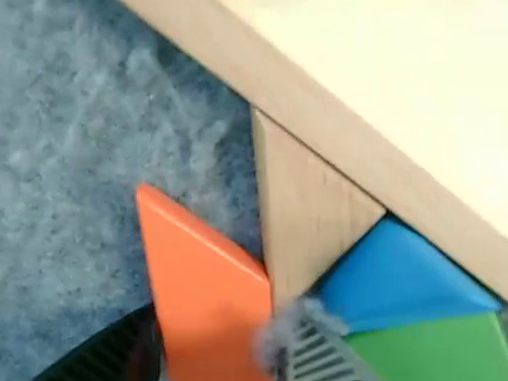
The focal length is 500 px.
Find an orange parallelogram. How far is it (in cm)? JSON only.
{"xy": [203, 295], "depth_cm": 11.2}
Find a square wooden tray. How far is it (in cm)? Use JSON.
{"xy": [303, 94], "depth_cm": 8.9}
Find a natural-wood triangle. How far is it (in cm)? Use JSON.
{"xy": [303, 211], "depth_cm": 10.2}
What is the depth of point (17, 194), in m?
0.106
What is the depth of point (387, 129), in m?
0.096
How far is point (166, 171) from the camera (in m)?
0.103
